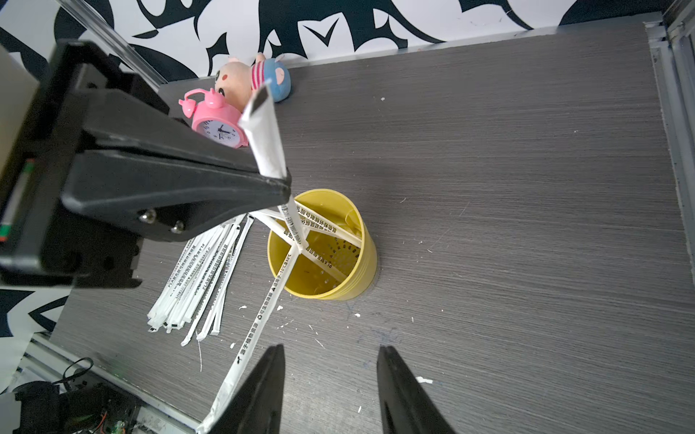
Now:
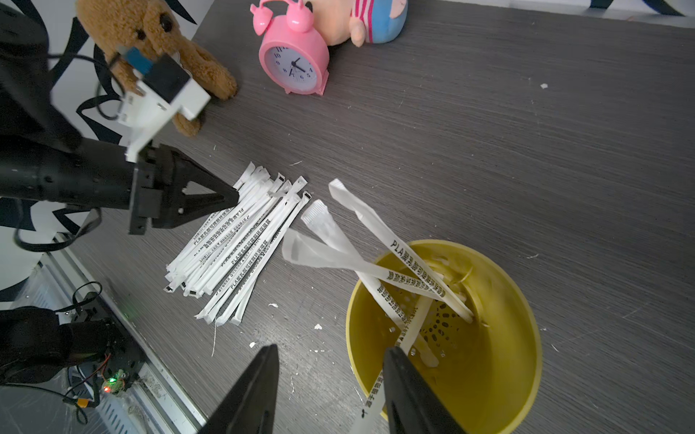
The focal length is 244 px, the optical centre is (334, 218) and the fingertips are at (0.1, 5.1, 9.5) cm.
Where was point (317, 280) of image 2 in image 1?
[271, 274]
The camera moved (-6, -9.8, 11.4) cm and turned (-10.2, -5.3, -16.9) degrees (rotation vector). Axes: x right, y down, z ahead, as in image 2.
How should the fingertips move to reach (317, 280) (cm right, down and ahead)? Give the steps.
Same point in image 1: (271, 274)
Lens distortion: small
Without the rotation = (271, 274) rotated by (10.2, 5.3, 16.9) degrees = (289, 213)
Parallax in y = 213 - 280 = -67 px
Pixels from centre = 213 - 218 = -5 px
Depth = (focal length × move down - pixels from centre × move ahead) / parallax = (244 × (-9.8) - (-5) × 11.4) / (-67) = (-2391.2 - (-57)) / (-67) = -2334.2 / (-67) = 34.8 cm
Right of the camera ≈ -2.5 cm
Down from the camera ≈ 8.2 cm
From the fingertips = (right, down, depth) - fingertips = (-2.5, 8.2, 34.8) - (0.1, 5.1, 9.5) = (-2.6, 3.1, 25.3) cm
Between the fingers? no
